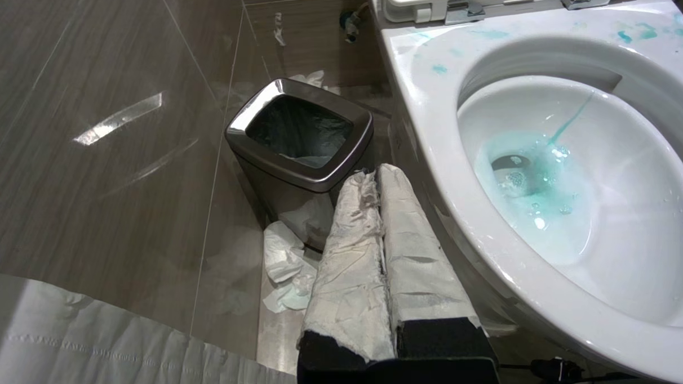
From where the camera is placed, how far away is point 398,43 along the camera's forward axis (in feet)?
1.694

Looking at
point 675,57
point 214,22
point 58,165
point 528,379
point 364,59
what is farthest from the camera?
point 364,59

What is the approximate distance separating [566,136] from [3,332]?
66.8 centimetres

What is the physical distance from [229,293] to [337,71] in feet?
2.373

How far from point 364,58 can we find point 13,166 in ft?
3.045

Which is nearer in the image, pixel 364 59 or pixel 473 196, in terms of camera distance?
pixel 473 196

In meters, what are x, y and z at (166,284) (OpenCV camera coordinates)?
(-0.213, 0.112, 0.446)

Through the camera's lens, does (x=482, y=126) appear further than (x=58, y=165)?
Yes

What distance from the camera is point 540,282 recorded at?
1.068 feet

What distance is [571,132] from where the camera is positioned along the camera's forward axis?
0.572 m

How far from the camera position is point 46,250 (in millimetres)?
280

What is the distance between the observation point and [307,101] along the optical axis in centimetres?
66.3

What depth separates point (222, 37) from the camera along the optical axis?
710mm

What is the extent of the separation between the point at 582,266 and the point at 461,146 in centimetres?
24.9

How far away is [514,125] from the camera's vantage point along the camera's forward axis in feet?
1.976

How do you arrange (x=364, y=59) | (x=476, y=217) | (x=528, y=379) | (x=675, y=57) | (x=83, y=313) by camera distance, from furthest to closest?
1. (x=364, y=59)
2. (x=528, y=379)
3. (x=675, y=57)
4. (x=476, y=217)
5. (x=83, y=313)

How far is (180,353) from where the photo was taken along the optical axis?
0.878ft

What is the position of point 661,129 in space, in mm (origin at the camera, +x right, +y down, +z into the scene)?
(415, -81, 477)

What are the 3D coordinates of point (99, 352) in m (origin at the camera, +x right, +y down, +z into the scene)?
(-0.127, 0.084, 0.190)

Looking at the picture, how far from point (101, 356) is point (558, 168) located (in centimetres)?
62.5

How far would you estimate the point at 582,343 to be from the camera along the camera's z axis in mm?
300

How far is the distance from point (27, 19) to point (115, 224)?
184 millimetres

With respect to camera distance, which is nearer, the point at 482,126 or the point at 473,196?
the point at 473,196
